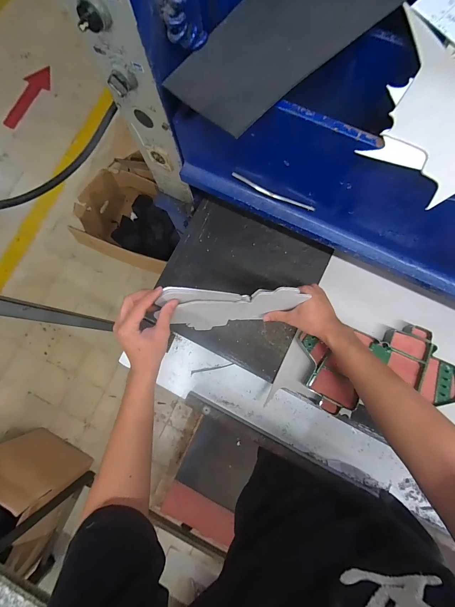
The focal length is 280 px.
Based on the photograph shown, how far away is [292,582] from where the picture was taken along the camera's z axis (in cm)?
25.8

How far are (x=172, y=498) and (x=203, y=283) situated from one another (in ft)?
4.241

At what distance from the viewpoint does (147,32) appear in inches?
12.66

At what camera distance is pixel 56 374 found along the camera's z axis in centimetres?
173.1

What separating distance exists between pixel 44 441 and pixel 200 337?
1.283 meters

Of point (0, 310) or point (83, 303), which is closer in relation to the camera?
point (0, 310)

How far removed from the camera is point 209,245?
63.8 centimetres

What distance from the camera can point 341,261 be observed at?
599mm

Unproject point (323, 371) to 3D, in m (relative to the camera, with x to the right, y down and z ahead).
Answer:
(0.191, 0.135, 0.562)

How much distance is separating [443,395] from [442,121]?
18.28 inches

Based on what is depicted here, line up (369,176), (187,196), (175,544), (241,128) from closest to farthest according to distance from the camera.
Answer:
(241,128) → (369,176) → (187,196) → (175,544)

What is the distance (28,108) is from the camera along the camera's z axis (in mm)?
2042

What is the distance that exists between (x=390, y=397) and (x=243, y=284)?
34.0 centimetres

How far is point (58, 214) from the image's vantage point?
6.003 ft

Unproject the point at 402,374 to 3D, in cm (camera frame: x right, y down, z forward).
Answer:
(33.7, 13.6, 54.1)

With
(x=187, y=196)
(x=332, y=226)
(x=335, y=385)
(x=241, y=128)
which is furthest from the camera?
(x=187, y=196)

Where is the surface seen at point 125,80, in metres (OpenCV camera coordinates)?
(-0.135, -0.296, 0.374)

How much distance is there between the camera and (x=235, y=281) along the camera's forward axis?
0.615 meters

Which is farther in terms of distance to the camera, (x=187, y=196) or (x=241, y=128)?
(x=187, y=196)

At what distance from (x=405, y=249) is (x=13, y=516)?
61.83 inches

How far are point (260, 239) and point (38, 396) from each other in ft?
5.881

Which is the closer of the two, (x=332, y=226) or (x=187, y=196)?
(x=332, y=226)

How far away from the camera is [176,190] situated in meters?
0.666
